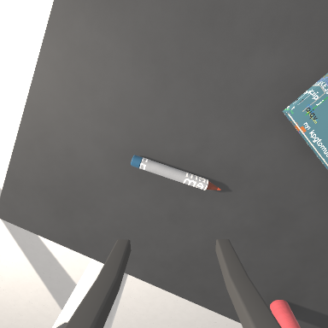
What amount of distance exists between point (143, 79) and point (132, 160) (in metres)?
0.085

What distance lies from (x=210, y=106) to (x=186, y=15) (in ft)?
0.273

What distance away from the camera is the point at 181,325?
1599 mm

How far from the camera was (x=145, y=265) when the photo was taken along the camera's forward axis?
0.268 m

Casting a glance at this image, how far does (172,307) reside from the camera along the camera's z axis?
60.24 inches

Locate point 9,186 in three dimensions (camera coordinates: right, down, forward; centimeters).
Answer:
(-19.4, 2.9, 24.5)

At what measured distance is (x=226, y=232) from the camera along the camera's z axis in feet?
0.780

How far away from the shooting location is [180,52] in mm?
176

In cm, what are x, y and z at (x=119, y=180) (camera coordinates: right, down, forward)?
(-5.3, 2.0, 22.7)

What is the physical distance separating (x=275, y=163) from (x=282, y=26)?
0.438 ft

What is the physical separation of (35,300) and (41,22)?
2039mm

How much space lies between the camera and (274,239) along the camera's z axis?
0.769 ft

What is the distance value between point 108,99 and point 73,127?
0.169ft

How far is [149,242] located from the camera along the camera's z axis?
10.00 inches

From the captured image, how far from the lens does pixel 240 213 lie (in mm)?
227

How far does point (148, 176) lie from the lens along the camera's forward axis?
0.728 feet

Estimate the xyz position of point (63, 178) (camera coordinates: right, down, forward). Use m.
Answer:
(-0.122, 0.017, 0.233)

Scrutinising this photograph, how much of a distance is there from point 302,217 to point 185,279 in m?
0.185
